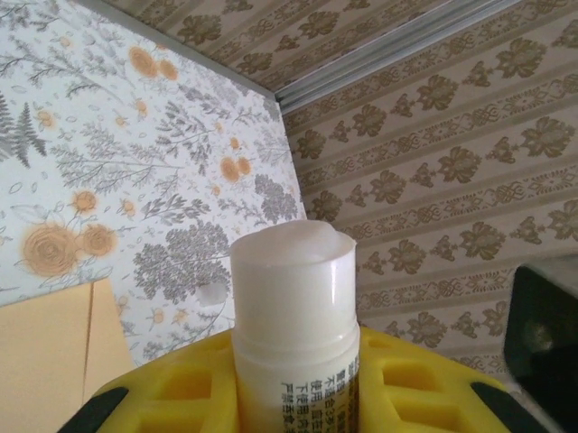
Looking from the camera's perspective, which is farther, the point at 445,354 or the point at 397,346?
the point at 445,354

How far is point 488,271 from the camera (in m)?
0.609

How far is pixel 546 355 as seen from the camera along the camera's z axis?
0.101 m

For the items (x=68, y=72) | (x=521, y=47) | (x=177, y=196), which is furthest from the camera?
(x=521, y=47)

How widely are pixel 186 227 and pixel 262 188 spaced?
0.648 feet

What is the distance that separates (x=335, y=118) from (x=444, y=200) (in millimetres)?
281

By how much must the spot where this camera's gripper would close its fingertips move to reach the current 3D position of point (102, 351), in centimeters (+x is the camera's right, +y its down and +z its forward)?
(-16.8, 8.3, 21.1)

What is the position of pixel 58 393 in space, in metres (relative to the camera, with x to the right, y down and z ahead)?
(-0.181, 0.137, 0.269)

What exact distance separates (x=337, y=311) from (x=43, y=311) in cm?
30.5

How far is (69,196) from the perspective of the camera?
319 millimetres

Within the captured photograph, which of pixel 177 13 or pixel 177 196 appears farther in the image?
pixel 177 13

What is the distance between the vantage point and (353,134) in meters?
0.730

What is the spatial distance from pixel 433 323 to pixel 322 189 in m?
0.343

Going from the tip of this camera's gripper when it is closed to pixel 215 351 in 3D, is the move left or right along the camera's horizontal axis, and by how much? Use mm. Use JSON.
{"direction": "left", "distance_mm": 19}

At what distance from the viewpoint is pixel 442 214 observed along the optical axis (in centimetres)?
64.6

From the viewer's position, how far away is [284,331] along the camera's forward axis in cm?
5.6

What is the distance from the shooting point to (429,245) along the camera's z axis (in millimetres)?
657

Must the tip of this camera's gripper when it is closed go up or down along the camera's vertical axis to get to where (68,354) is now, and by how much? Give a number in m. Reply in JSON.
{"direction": "down", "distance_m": 0.078}

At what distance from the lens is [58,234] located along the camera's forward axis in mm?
301

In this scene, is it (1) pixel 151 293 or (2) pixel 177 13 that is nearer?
(1) pixel 151 293

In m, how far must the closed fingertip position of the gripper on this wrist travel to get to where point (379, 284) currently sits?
0.640

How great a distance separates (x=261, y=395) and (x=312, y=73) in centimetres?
75.7

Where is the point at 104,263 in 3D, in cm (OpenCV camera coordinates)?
(-17.7, 4.4, 33.0)

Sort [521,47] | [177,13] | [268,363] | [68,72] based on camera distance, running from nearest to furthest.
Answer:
[268,363] < [68,72] < [177,13] < [521,47]

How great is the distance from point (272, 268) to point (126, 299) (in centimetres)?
33.4

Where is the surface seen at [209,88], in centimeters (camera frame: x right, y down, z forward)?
(-12.9, -20.0, 54.5)

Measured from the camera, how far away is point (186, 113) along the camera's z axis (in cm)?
48.6
